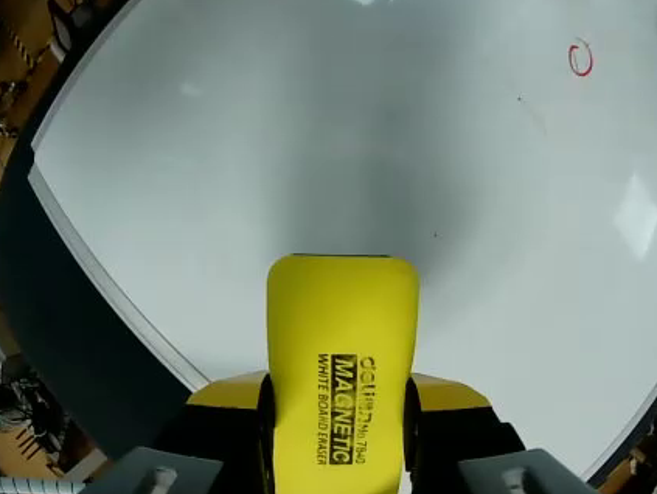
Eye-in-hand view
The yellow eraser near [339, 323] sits 9.4 centimetres from the camera.
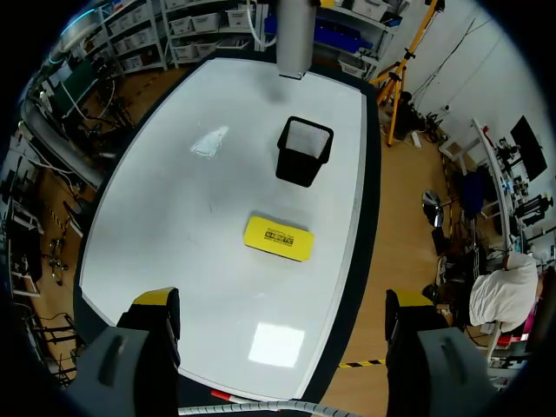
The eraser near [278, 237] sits 28.8 centimetres from the camera.
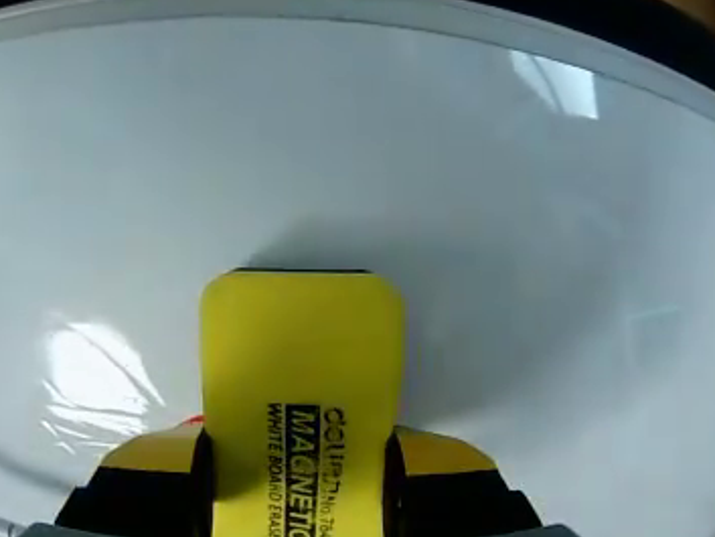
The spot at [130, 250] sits 12.1 centimetres from the camera.
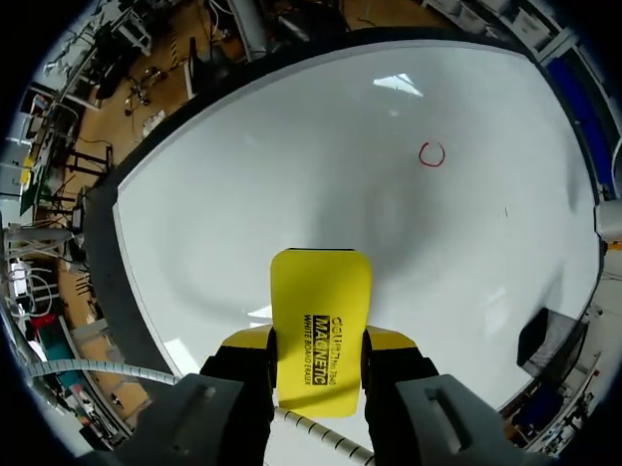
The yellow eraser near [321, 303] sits 9.2 centimetres from the camera.
